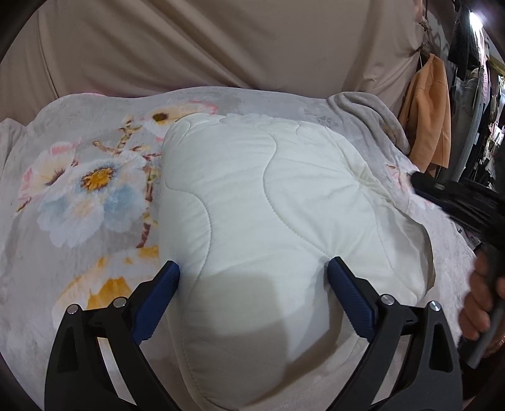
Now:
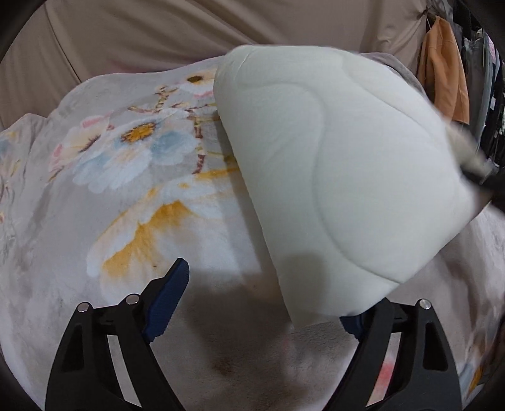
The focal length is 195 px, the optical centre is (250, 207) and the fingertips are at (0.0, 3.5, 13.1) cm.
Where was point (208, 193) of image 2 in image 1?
[148, 273]
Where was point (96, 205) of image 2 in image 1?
[56, 261]
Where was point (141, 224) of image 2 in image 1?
[92, 294]
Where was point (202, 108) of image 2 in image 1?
[159, 158]
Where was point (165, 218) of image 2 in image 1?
[111, 293]
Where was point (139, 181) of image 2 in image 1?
[91, 245]
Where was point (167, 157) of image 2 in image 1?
[117, 221]
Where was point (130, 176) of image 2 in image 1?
[84, 236]
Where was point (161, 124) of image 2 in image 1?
[118, 172]
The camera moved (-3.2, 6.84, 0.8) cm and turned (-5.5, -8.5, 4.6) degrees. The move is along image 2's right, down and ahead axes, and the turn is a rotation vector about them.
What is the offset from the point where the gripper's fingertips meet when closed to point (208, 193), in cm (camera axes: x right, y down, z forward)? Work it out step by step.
In image 1: (148, 273)
Lens distortion: too large to triangulate
Estimated depth ≈ 17.7 cm
Right of the camera ≈ -3.9 cm
Down from the camera ≈ -1.4 cm
Offset = (right, down, depth) − fingertips = (-3.9, -1.4, 17.7) − (0.0, 3.5, 13.1) = (-3.9, -4.9, 4.6) cm
If I closed now, would that point be between the fingertips? no
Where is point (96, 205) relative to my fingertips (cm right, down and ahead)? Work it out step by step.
In image 1: (56, 261)
Lens distortion: too large to triangulate
Estimated depth ≈ 16.3 cm
Right of the camera ≈ -16.8 cm
Down from the camera ≈ -0.2 cm
Offset = (right, down, depth) − fingertips = (-16.8, -0.2, 16.3) − (0.0, 3.5, 13.1) = (-16.8, -3.7, 3.2) cm
If I closed now, would that point be between the fingertips? no
